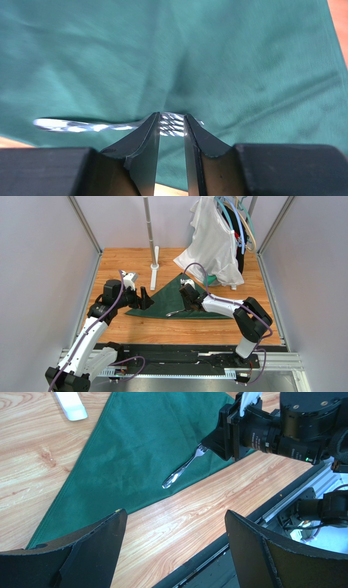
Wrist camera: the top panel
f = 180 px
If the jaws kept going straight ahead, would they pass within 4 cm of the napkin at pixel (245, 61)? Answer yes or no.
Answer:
No
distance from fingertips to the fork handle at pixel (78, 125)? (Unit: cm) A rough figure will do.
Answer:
10 cm
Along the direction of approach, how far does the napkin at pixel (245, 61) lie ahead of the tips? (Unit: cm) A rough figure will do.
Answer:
4 cm
